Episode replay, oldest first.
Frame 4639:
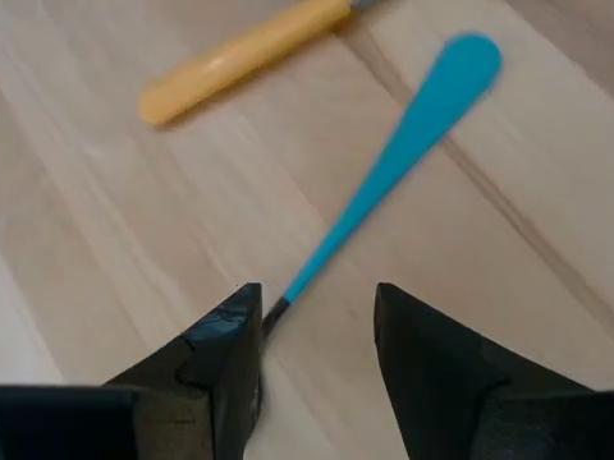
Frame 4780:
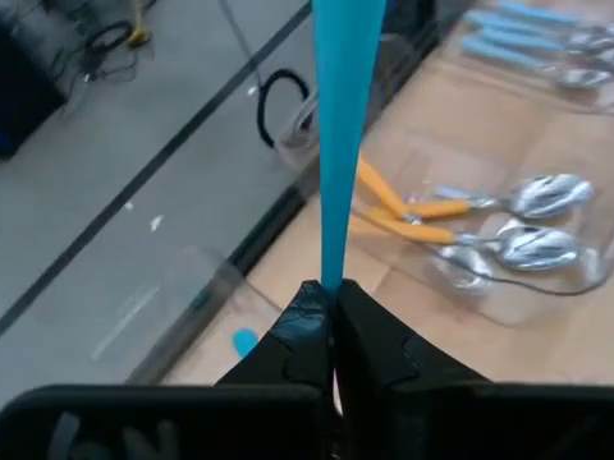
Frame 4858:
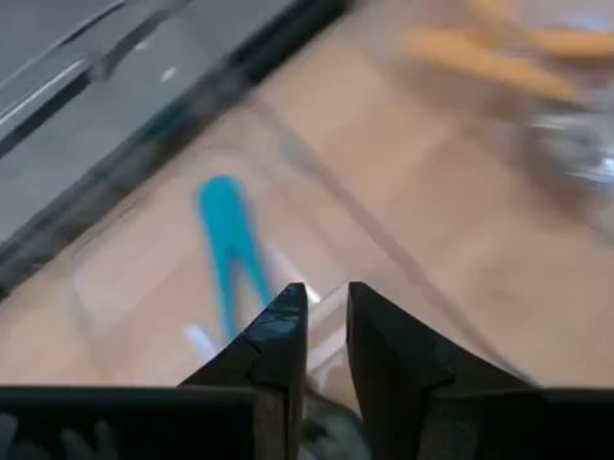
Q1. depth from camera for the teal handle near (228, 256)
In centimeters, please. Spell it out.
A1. Twenty-three centimetres.

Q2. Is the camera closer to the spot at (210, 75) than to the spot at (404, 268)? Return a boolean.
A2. False

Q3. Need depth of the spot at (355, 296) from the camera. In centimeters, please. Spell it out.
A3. Ten centimetres.

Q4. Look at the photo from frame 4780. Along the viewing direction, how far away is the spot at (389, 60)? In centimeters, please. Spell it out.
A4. Fifty centimetres.

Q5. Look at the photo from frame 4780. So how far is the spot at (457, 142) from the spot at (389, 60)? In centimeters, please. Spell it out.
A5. Fourteen centimetres.

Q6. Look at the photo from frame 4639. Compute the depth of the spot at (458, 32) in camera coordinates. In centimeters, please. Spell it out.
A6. Fourteen centimetres.

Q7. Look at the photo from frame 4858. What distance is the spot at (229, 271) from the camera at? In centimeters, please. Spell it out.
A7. Twenty-three centimetres.

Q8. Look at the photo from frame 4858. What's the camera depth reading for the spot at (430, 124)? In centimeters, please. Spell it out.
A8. Twenty-five centimetres.

